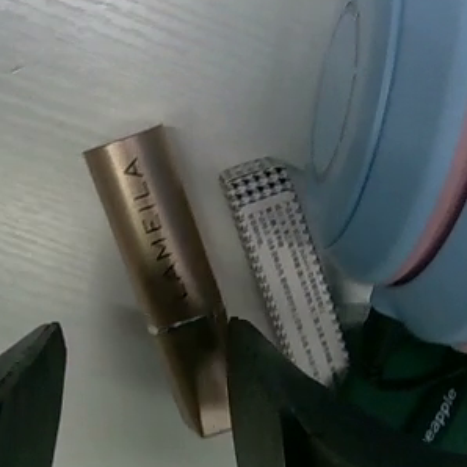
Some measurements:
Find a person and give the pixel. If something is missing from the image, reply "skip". skip
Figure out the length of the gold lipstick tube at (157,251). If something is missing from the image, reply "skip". 8.4 cm
